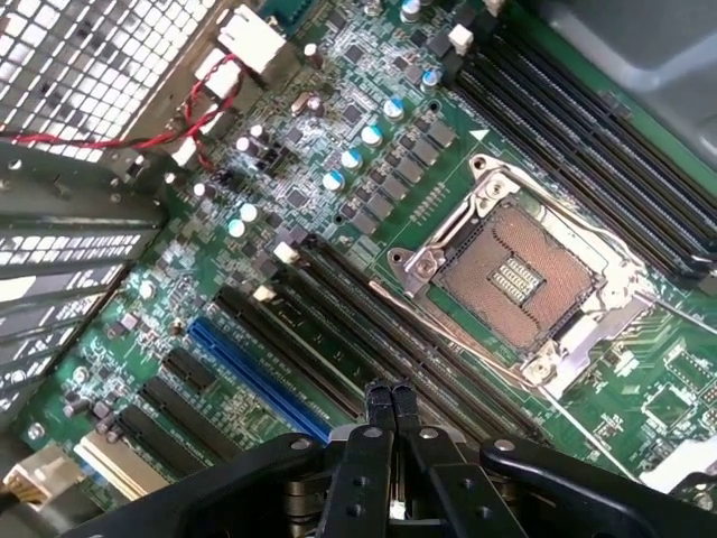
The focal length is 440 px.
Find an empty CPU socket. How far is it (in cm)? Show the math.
Location: (521, 275)
Edge pixels: (468, 236), (565, 322)
Span in the image = √((565 − 468)² + (322 − 236)²) = 130 px
Physical span ≈ 5.9 cm
Distance from the camera = focal length × physical span / span in the image = 440 × 5.9 / 130 = 20.0 cm
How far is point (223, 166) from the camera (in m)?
0.207
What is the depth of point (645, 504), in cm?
7.7
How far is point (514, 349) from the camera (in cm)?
20.1
